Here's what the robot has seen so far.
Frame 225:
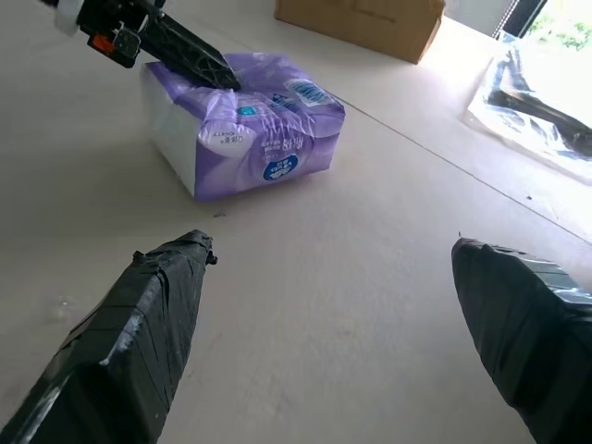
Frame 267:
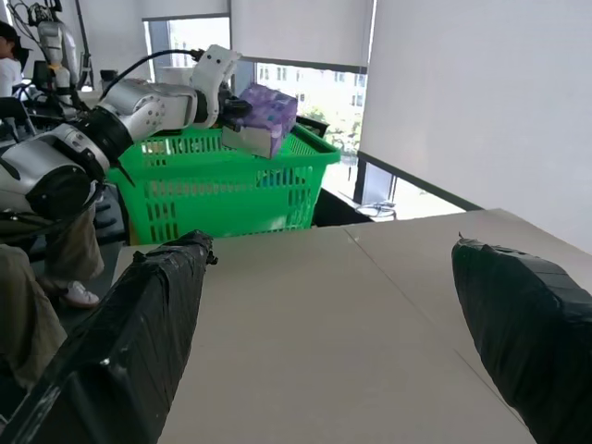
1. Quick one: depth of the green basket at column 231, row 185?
589 mm
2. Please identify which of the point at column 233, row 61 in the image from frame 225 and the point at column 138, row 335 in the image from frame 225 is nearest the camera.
the point at column 138, row 335 in the image from frame 225
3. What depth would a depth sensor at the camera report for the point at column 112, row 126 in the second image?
391 mm
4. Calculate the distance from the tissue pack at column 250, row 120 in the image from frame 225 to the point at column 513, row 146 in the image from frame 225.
318 mm
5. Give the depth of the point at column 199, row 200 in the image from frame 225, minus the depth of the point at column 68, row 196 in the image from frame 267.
-121 mm
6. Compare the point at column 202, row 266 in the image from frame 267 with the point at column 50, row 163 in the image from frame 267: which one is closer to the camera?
the point at column 202, row 266 in the image from frame 267
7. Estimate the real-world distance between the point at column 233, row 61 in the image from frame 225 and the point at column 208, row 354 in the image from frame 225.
210 mm
